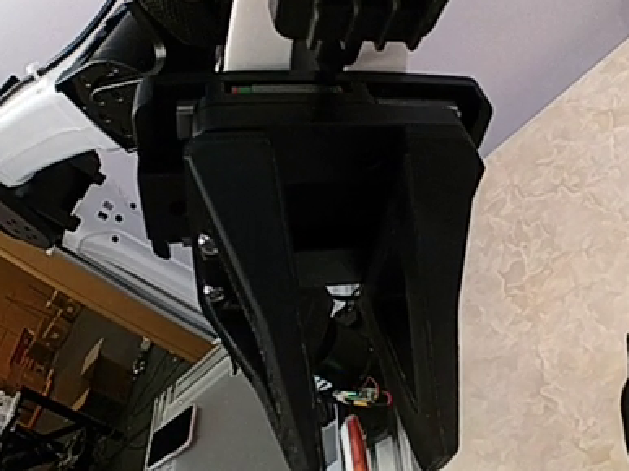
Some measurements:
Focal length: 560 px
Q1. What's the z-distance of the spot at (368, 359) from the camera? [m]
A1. Roughly 0.563 m from the viewpoint.

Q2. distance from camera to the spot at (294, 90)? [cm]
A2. About 15.6 cm.

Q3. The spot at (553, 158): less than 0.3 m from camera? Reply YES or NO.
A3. NO.

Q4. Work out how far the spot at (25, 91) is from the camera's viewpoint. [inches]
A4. Roughly 12.0 in.

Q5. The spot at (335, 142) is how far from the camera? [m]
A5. Looks like 0.140 m.

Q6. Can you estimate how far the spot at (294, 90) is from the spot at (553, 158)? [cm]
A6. I'd say 45.4 cm.

